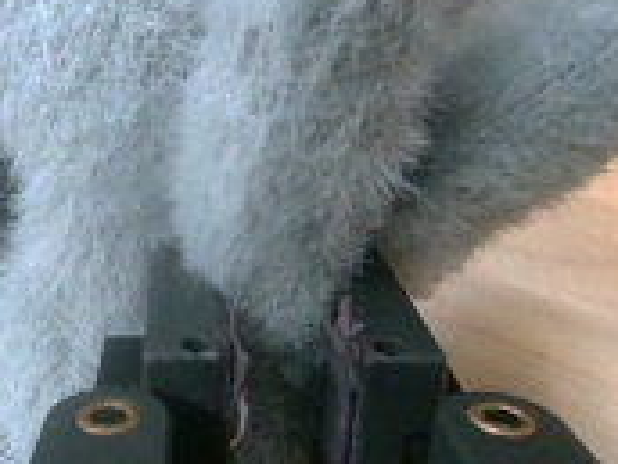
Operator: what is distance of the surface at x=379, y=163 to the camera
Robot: 9.0cm
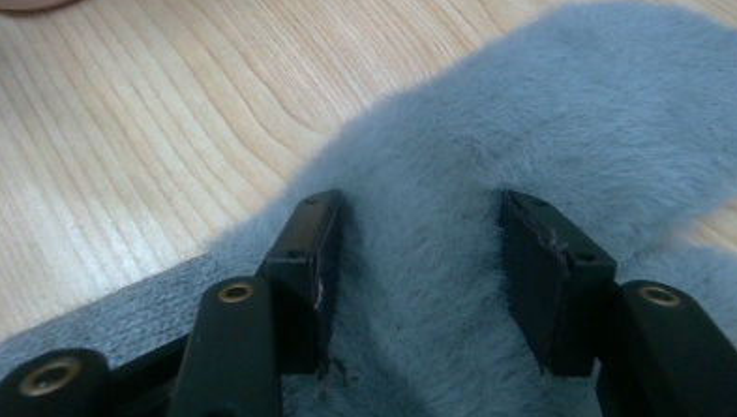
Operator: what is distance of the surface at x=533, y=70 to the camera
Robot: 11.9cm
